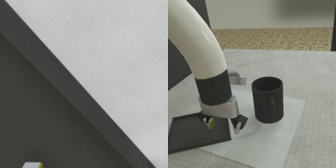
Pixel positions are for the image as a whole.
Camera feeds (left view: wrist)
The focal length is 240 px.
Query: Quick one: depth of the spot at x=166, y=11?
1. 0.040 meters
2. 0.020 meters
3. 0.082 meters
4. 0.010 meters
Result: 3. 0.082 meters
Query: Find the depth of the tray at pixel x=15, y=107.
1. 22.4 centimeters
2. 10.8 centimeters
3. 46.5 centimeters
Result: 2. 10.8 centimeters
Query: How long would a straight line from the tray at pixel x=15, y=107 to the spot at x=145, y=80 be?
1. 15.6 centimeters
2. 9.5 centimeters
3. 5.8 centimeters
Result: 3. 5.8 centimeters
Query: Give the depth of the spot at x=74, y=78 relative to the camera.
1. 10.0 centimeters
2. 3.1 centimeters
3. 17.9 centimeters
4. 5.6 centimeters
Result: 1. 10.0 centimeters
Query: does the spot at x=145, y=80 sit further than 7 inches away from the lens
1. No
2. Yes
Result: 1. No
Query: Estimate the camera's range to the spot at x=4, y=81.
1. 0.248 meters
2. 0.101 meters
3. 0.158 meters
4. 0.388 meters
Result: 2. 0.101 meters
